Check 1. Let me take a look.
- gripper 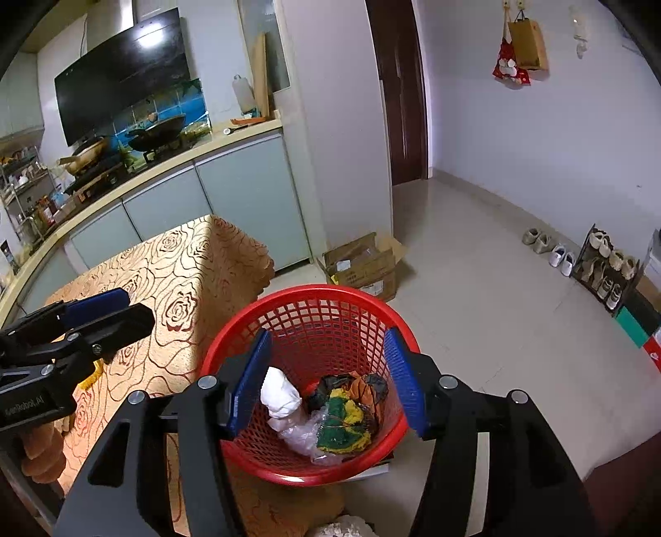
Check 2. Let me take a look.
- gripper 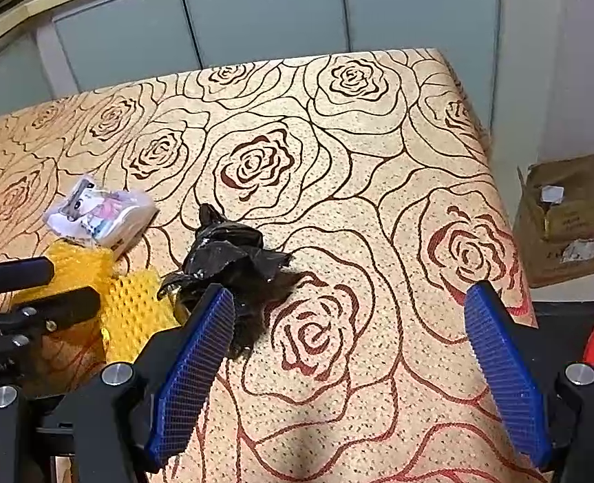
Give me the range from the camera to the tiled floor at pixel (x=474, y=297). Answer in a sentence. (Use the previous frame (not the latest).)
The range from the camera to the tiled floor at pixel (x=474, y=297) is 104.4 cm.
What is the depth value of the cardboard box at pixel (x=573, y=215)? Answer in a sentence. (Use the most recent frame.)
The camera sees the cardboard box at pixel (x=573, y=215) at a depth of 76.4 cm.
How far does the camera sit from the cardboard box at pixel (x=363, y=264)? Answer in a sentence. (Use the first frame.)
The distance between the lens and the cardboard box at pixel (x=363, y=264) is 96.2 cm.
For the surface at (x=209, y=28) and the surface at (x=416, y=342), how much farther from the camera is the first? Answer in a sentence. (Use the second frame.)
Measured from the camera, the surface at (x=209, y=28) sits behind the surface at (x=416, y=342) by 68.9 cm.
